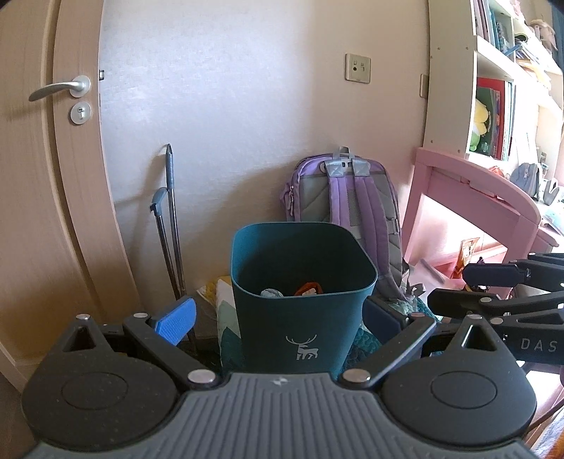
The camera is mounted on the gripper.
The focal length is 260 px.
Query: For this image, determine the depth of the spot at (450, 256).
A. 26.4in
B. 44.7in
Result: B
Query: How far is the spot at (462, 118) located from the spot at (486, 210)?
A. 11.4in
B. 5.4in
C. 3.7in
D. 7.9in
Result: A
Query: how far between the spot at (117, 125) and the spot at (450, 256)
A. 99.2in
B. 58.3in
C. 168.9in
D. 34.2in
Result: B
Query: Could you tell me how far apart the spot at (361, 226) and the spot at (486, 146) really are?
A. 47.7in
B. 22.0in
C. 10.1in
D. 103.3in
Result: B
